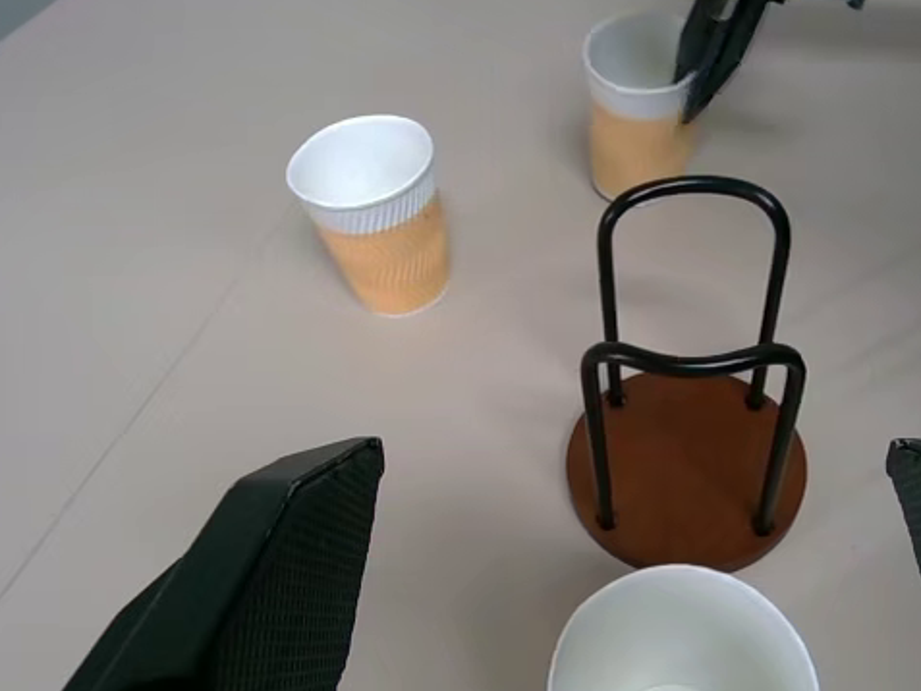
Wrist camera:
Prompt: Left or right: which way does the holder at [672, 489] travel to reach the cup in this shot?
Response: left

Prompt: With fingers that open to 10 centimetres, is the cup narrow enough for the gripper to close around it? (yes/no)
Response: yes

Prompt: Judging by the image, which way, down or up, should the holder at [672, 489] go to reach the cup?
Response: up

